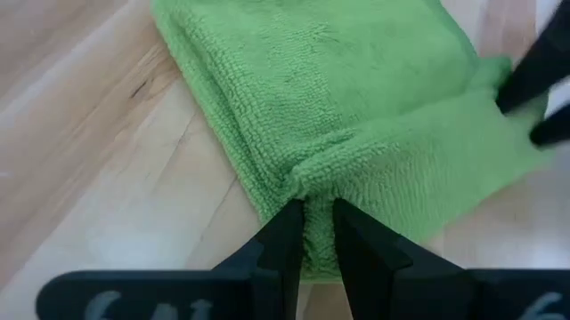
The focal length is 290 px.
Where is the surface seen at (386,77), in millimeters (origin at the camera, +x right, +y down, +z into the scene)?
(48, -42, 141)

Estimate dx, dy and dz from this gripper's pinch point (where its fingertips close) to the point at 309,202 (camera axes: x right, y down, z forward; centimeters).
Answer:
(-0.2, -0.5, -0.5)

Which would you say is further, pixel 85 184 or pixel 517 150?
pixel 517 150

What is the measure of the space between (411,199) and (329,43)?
0.082 metres

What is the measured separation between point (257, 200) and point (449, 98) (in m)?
0.112

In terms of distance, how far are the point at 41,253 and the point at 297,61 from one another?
12.1 cm

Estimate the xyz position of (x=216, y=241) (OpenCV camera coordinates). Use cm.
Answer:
(-2.7, 3.0, 11.0)

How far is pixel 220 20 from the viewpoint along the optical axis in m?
0.126

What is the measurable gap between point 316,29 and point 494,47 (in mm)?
124

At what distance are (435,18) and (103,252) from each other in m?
0.203

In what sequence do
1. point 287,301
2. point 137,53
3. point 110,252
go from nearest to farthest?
1. point 287,301
2. point 110,252
3. point 137,53

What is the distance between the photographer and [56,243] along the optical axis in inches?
3.85

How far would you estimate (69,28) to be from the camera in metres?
0.129

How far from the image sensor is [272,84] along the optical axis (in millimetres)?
121

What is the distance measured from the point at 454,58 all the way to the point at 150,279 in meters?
0.180

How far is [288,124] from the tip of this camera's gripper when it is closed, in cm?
3.7

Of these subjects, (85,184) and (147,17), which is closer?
(85,184)

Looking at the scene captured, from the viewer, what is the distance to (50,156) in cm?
10.7

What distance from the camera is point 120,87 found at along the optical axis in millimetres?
124

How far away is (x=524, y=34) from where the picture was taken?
19.2 centimetres

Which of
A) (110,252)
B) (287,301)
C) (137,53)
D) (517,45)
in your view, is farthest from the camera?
(517,45)

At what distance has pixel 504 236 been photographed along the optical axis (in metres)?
0.136

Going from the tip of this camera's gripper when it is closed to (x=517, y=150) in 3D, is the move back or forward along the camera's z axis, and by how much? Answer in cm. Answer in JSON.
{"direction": "forward", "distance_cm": 3.5}

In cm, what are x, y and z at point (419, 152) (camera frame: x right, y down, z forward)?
(5.4, -0.4, 11.7)

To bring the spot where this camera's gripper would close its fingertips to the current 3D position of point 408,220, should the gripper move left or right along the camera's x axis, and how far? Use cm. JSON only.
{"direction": "right", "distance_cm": 3.8}

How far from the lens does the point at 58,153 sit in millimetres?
108
